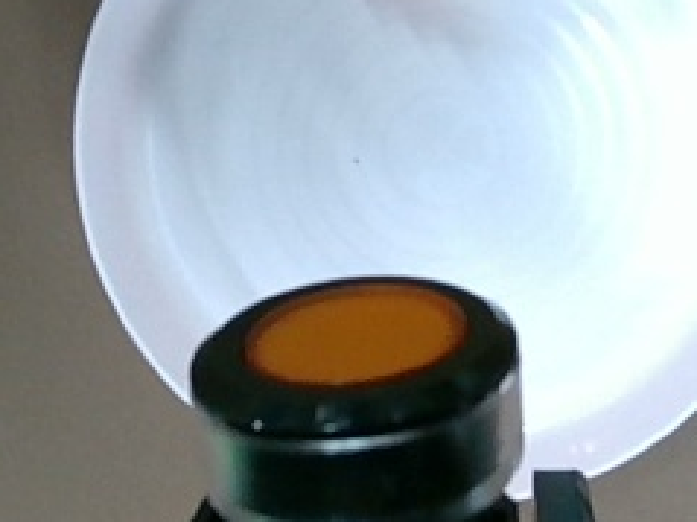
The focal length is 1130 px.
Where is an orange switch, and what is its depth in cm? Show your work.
Position in the image: (357, 398)
Edge pixels: (214, 446), (520, 385)
Size in the image = √((520 - 214)² + (446 - 385)²) = 312 px
True size ≈ 3.2 cm
Depth = focal length · true size / size in the image = 1130 · 3.2 / 312 = 11.6 cm
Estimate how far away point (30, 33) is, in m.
0.296
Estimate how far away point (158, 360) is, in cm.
29.6
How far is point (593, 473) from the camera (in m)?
0.309
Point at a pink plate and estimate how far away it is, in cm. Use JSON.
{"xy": [433, 205], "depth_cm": 30.0}
